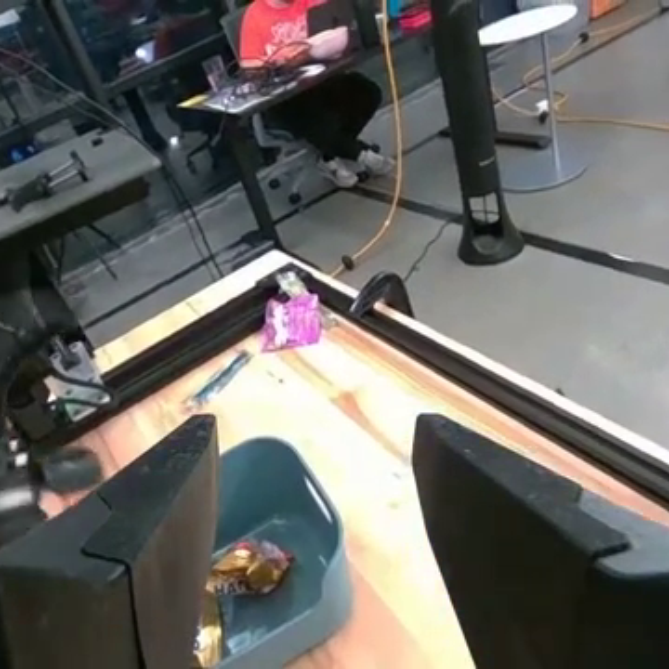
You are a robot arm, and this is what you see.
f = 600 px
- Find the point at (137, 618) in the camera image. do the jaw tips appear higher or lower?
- higher
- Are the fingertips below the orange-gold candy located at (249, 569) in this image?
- no
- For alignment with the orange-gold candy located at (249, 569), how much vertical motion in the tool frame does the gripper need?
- 263 millimeters down
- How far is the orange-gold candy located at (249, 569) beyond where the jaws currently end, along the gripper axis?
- 259 millimeters
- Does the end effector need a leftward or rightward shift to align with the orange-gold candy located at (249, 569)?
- left
